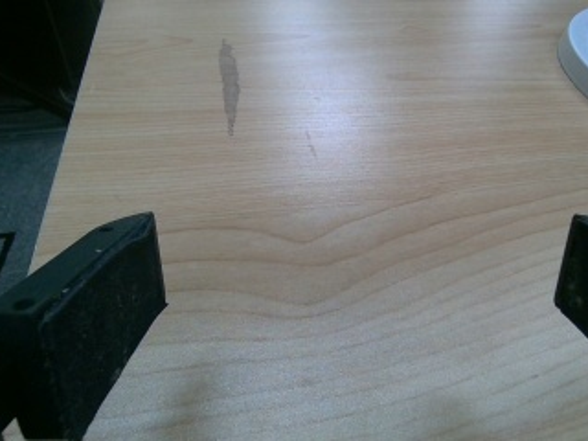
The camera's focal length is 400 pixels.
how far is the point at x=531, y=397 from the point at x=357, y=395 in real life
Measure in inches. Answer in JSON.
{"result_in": 2.0}

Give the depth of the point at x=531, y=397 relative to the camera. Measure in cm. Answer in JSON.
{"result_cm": 11.1}

